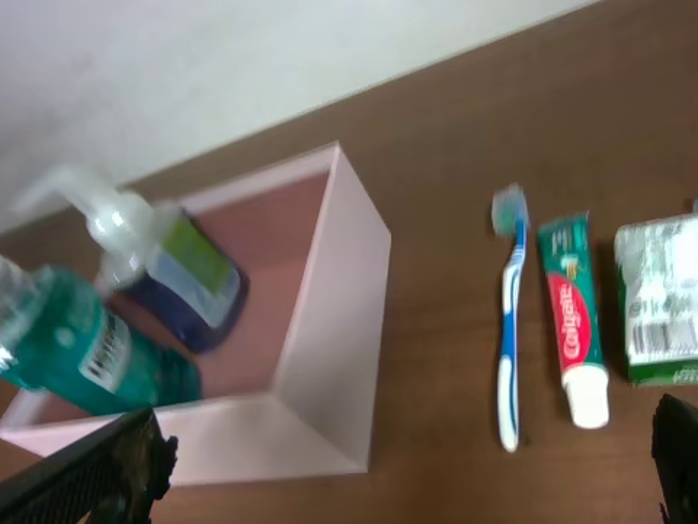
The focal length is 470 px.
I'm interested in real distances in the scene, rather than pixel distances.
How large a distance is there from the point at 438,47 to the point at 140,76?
397 millimetres

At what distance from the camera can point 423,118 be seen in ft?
1.63

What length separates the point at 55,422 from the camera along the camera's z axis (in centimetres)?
30.2

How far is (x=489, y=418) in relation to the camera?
246 mm

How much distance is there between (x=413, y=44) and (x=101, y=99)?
1.455 feet

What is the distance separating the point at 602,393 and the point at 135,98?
686 mm

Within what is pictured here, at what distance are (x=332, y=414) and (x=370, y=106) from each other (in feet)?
1.41

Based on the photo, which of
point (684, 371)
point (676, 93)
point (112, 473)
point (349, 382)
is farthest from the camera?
point (676, 93)

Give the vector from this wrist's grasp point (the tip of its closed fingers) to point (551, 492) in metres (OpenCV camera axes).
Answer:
(0.085, 0.071, 0.113)

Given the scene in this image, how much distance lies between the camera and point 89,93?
0.68 m

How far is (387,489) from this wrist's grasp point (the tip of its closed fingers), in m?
0.17

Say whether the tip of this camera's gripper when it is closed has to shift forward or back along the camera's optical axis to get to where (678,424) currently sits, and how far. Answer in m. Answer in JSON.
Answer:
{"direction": "back", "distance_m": 0.018}

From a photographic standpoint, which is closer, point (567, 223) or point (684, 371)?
point (684, 371)

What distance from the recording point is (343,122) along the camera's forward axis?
57.9 centimetres

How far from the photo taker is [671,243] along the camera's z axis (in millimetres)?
226

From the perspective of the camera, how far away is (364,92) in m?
0.61

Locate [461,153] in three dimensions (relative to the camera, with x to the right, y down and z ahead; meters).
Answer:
(0.103, -0.099, 0.423)

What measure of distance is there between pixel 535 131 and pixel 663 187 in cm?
12.9

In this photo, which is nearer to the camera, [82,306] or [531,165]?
[82,306]

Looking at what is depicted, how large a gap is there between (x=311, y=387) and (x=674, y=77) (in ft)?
1.23

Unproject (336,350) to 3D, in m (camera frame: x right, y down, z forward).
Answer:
(-0.006, 0.048, 0.259)

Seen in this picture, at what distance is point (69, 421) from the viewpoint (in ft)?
1.00

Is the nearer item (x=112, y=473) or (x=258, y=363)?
(x=112, y=473)

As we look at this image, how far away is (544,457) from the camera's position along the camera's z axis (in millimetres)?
219

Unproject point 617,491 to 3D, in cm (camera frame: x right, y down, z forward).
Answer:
(11.7, 10.0, 19.6)

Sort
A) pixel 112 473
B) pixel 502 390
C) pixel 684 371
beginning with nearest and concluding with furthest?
1. pixel 112 473
2. pixel 684 371
3. pixel 502 390

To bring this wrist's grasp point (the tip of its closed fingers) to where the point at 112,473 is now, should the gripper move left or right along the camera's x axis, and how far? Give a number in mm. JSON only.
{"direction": "left", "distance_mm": 45}
